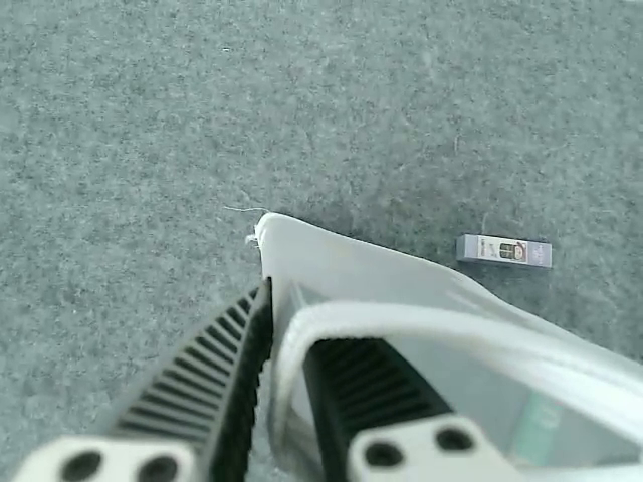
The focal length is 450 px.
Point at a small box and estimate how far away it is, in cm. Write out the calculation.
Pixel: (474, 248)
Opposite edges: (456, 247), (551, 254)
Span in the image = sqrt((551 - 456)**2 + (254 - 247)**2) = 95 px
Physical span ~ 6.8 cm
Distance = focal length * physical span / span in the image = 450 * 6.8 / 95 = 32.2 cm
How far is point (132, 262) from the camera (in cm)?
30.9
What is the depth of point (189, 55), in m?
0.351
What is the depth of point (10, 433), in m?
0.274
